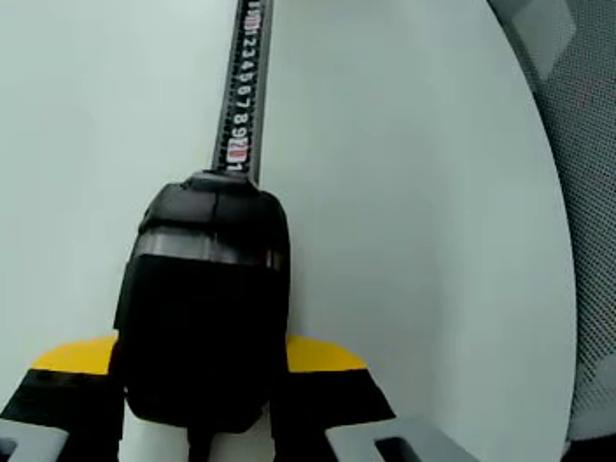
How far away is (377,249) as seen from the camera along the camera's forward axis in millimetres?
203

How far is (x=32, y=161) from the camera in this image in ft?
0.545

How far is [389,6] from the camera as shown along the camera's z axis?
0.911 feet

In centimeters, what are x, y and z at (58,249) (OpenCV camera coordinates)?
(-12.6, 1.4, 15.9)

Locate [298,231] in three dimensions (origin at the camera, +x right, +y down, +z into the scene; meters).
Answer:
(-0.005, 0.000, 0.195)

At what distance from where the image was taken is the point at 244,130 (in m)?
0.192

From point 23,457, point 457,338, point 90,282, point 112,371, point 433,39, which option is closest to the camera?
point 23,457

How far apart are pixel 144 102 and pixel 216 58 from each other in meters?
0.058

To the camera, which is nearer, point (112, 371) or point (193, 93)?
point (112, 371)

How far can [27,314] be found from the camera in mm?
145

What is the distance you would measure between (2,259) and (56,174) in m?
0.059

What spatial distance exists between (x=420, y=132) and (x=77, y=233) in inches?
8.63

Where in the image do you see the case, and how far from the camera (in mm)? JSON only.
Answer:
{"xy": [205, 301], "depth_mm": 83}

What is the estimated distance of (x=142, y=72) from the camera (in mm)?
201

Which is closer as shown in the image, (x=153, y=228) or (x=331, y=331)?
(x=153, y=228)

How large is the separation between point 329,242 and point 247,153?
65 mm

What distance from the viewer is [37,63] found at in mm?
184

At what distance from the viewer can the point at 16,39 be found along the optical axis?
18.5cm
